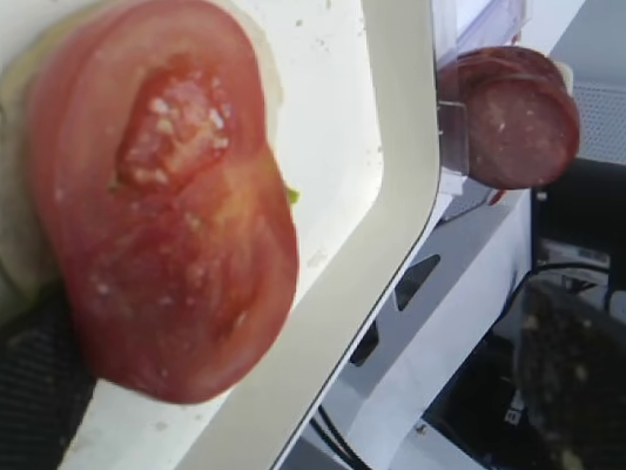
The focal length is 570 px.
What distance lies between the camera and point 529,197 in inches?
16.53

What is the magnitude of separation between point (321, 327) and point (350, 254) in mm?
38

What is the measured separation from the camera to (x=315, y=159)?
215 mm

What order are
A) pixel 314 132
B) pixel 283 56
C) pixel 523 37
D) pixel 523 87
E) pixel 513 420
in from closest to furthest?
1. pixel 283 56
2. pixel 314 132
3. pixel 523 87
4. pixel 523 37
5. pixel 513 420

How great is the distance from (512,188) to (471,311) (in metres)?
0.23

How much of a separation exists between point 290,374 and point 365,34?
132mm

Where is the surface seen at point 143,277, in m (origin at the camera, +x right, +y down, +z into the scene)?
(-0.033, 0.008, 0.113)

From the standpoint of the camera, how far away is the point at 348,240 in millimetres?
253

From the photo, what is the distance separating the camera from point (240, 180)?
0.13 meters

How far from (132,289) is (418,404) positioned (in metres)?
0.48

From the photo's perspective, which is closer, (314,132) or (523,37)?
(314,132)

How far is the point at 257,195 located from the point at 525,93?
0.14m

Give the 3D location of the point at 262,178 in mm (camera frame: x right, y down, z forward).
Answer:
(-12, -14, 140)

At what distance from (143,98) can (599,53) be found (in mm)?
1690

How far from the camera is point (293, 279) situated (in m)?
0.16

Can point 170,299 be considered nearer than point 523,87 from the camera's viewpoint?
Yes

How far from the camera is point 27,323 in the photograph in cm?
9.8

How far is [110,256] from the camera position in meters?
0.11

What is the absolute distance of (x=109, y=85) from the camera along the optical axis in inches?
4.00

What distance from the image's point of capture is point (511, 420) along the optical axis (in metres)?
2.79

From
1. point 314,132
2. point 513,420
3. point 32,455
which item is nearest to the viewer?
point 32,455

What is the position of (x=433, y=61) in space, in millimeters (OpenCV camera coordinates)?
(47, -68, 223)
